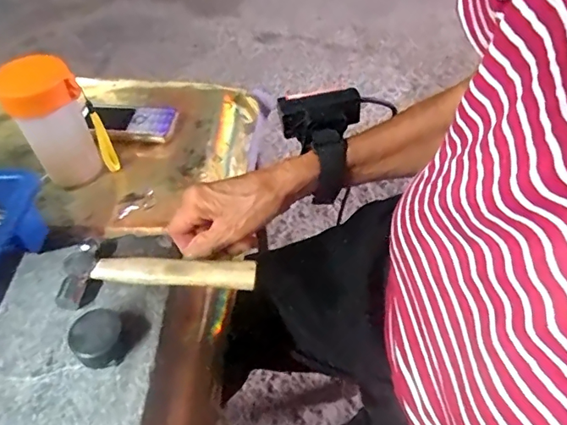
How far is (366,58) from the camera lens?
1.664 meters

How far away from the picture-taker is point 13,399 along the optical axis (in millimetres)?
336

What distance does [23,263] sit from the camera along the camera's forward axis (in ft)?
1.350

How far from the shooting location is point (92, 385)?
1.118ft

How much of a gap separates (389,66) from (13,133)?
128.6 cm

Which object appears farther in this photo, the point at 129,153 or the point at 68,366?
the point at 129,153

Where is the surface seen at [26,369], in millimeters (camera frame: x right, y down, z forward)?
(-183, 112, 351)

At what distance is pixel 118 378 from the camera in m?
0.344

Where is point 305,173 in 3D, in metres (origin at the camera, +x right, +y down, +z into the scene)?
(0.017, -0.032, 0.396)

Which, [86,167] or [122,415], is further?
[86,167]

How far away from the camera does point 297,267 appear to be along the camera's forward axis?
0.526 m

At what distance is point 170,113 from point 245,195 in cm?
27.9

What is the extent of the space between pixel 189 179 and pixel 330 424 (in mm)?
570

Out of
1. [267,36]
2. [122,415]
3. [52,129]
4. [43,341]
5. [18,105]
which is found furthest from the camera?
[267,36]

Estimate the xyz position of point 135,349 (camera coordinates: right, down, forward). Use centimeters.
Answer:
(-10.8, 10.0, 35.8)

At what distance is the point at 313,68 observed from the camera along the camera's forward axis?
5.583 ft

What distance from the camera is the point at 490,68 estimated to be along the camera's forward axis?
257 mm

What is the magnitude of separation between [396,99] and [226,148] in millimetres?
1072

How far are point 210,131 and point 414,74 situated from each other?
1.176 m

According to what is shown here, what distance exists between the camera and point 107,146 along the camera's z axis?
1.793 ft

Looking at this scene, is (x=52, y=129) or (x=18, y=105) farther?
(x=52, y=129)

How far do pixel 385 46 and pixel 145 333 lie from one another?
1.576 metres

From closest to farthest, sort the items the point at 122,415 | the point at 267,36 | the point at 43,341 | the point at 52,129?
the point at 122,415 → the point at 43,341 → the point at 52,129 → the point at 267,36
